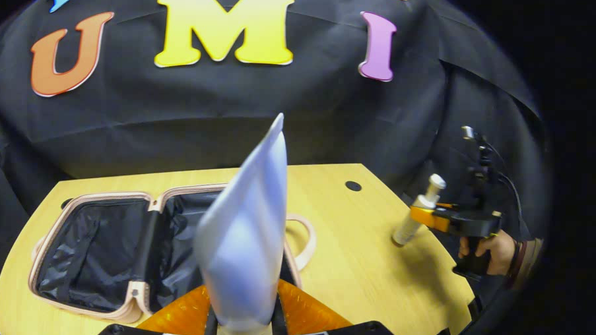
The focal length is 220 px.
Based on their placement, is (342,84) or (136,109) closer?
(136,109)

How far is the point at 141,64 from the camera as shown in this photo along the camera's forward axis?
0.34 m

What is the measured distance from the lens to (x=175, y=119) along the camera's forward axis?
45.0 cm

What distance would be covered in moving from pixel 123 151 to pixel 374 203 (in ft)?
2.46

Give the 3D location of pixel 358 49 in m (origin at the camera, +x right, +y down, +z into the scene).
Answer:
(0.209, -0.405, 0.524)

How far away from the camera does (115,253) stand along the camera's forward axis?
0.22 metres

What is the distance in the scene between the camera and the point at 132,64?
0.33 meters

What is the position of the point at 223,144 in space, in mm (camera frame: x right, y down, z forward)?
(-197, -75, 533)

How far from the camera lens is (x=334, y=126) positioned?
64.1cm

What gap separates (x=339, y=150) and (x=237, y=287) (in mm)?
665

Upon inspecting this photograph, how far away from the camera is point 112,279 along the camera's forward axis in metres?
0.18

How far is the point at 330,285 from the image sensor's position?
12.94 inches

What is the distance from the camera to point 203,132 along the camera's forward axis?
498 millimetres

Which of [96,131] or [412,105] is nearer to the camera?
[96,131]

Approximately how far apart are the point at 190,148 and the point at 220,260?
1.718 ft

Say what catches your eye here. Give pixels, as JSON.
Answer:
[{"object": "white tube", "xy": [245, 242]}]

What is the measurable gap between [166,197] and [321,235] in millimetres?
351

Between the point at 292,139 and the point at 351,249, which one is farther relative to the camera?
the point at 292,139
